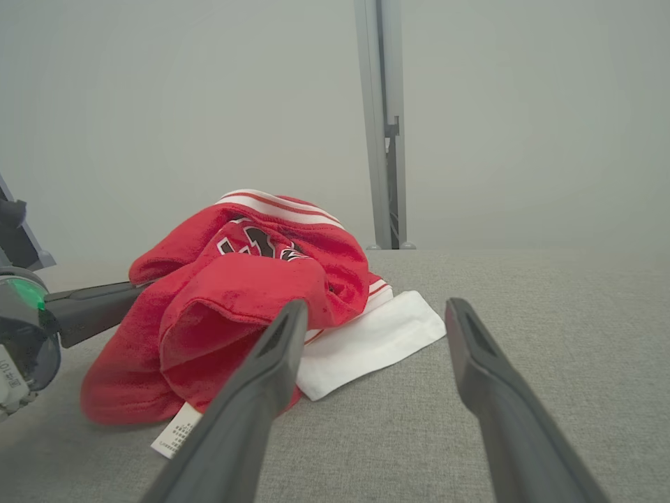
The garment at column 252, row 279 sits 0.203 m from the camera.
The distance from the camera to the point at column 609, row 395 is 0.191 m.
Measured point to point, the point at column 498, row 447 and the garment at column 252, row 279 are 0.164 m apart.
The distance from the point at column 631, row 374 to the point at column 606, row 230 is 0.550 m.
